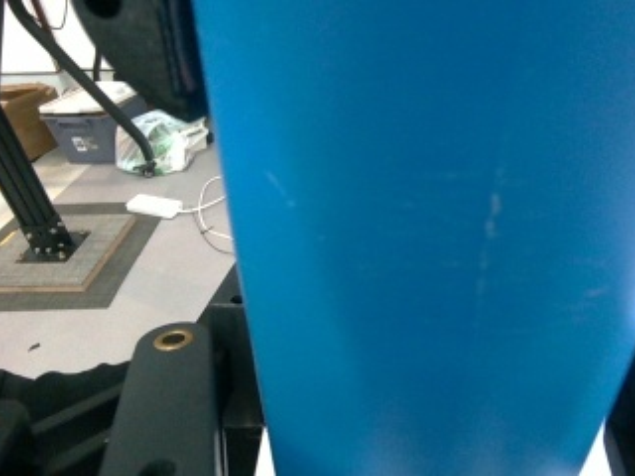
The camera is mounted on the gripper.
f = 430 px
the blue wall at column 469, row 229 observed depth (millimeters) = 43
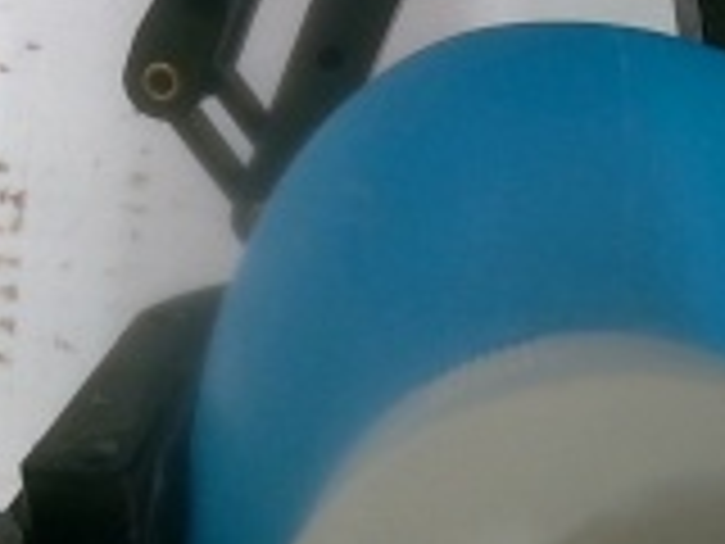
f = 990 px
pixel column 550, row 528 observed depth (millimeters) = 50
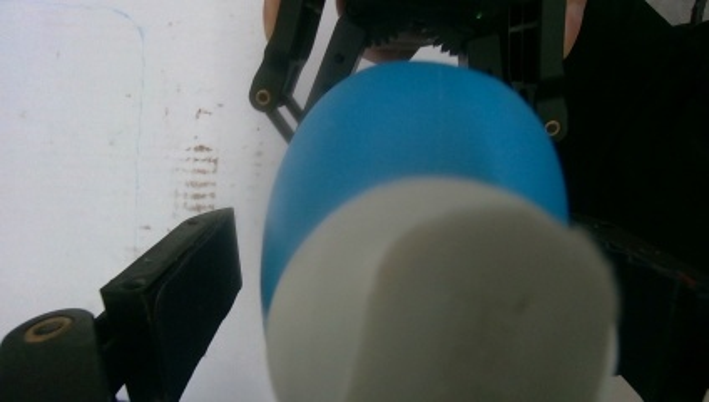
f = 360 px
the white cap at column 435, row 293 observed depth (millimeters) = 57
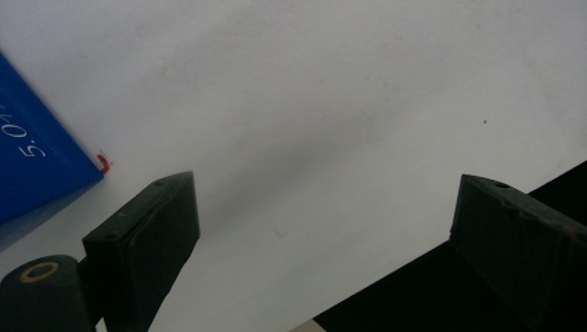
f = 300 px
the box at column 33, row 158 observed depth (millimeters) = 125
